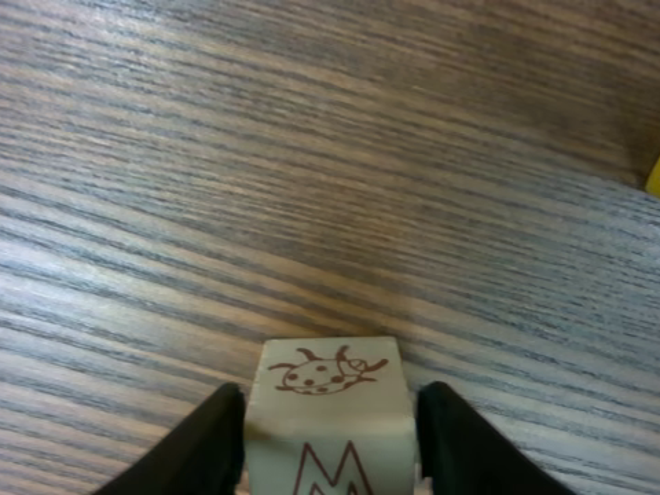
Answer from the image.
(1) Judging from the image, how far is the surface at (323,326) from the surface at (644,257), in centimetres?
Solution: About 7.3 centimetres
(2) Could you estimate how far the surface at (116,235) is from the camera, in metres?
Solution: About 0.097 metres
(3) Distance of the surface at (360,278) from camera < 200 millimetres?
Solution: Yep
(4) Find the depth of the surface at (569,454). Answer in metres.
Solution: About 0.115 metres
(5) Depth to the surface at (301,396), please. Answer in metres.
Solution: About 0.085 metres
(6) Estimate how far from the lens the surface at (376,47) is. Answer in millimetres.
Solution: About 83 millimetres
